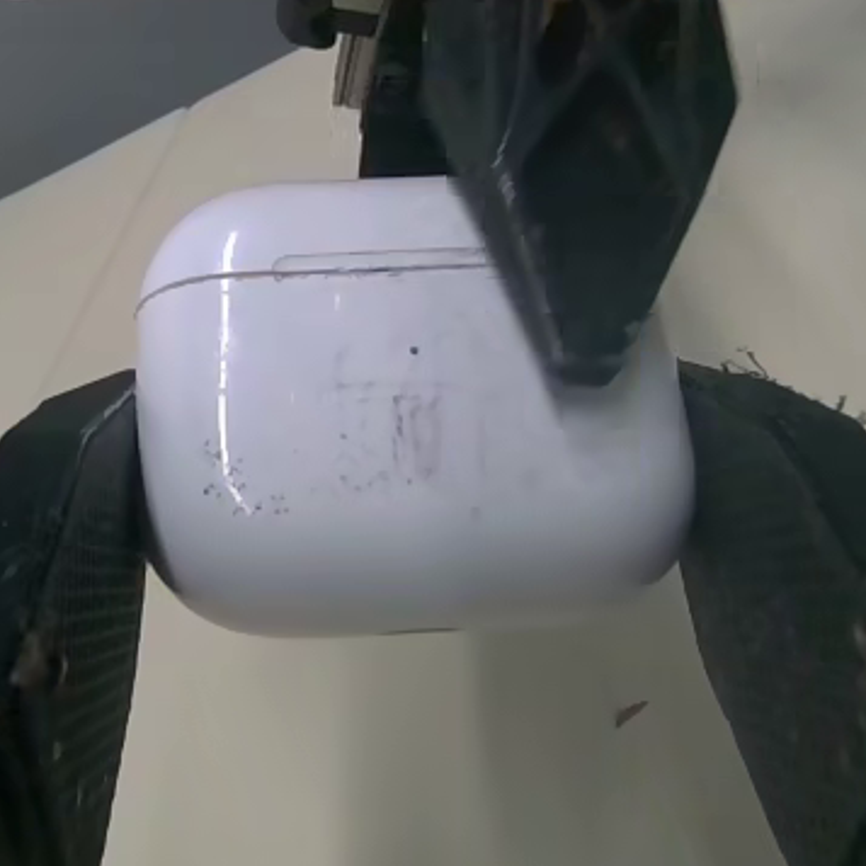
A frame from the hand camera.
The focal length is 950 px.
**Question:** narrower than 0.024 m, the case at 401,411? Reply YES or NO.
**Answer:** NO

